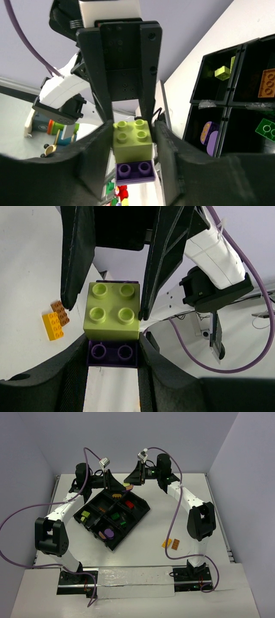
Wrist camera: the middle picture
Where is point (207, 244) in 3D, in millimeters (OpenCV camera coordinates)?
(103, -96, 326)

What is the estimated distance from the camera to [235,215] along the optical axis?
2.271ft

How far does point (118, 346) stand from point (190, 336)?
3.551 feet

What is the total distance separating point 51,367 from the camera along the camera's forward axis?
0.277ft

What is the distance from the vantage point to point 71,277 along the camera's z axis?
0.373 ft

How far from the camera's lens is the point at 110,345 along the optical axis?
129 millimetres

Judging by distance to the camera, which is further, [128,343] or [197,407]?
[128,343]

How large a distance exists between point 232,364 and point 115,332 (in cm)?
151.6

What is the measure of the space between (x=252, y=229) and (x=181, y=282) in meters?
0.40

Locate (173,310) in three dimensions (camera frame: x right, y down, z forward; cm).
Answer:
(8.8, 0.5, 53.8)

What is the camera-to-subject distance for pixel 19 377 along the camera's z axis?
0.07m

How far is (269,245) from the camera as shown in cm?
76.2

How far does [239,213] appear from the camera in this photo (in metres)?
0.69

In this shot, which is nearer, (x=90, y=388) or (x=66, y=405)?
(x=66, y=405)

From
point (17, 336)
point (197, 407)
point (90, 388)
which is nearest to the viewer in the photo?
point (197, 407)

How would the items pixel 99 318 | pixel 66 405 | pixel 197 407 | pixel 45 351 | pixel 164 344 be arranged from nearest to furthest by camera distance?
pixel 197 407 → pixel 66 405 → pixel 99 318 → pixel 45 351 → pixel 164 344

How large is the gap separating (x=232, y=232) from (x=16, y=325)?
70.1cm

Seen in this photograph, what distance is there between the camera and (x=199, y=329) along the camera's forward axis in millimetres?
1054

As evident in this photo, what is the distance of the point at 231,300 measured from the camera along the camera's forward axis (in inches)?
18.06

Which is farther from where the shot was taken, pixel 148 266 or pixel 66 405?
pixel 148 266

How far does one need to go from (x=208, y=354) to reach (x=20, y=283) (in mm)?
1154

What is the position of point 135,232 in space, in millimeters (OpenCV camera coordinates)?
(-1, -59, 166)

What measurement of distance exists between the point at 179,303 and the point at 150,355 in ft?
1.39
